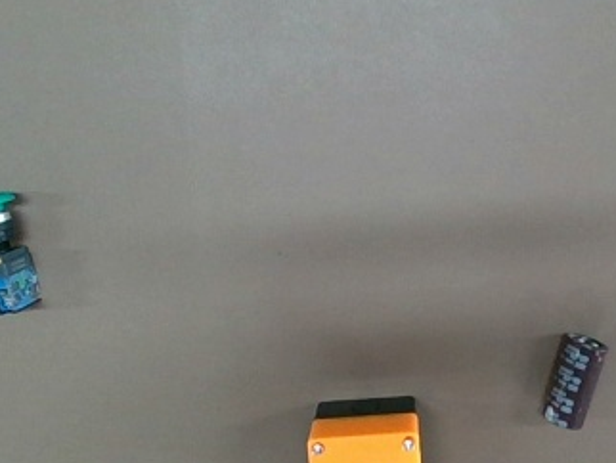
How far from the camera would you say the spot at x=150, y=379 is?
=> ~55.0 cm
How far from the camera would you say the spot at x=243, y=136 is?
=> ~50.8 cm
How far from the camera would you say the spot at x=414, y=429 is?
=> ~47.5 cm
How far from the camera would you say the spot at x=85, y=328 is?
=> ~54.7 cm
How far from the camera would you say the spot at x=504, y=104 is?
=> ~48.4 cm
How far from the camera would you say the spot at x=314, y=293 is?
=> ~52.4 cm
the camera and the spot at x=377, y=268 less than 83 cm apart? Answer yes or no.
=> yes
